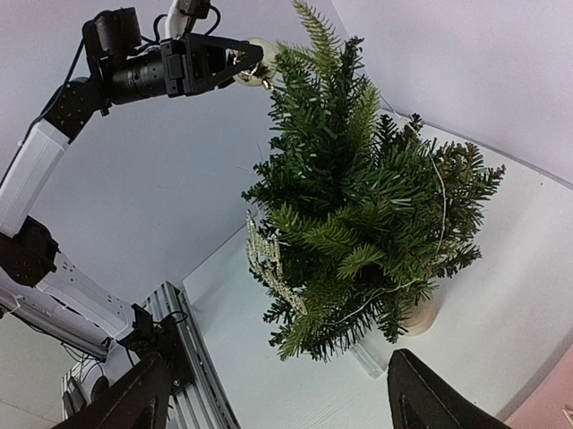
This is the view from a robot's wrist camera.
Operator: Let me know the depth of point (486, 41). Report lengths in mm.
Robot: 370 millimetres, roughly.
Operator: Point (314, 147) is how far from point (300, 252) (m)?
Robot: Somewhere around 0.072 metres.
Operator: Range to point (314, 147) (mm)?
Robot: Approximately 206 millimetres.
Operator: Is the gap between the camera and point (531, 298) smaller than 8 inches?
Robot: No.
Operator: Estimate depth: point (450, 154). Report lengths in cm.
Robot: 18.5 centimetres from the camera.
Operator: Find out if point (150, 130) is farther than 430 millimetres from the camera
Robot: Yes.
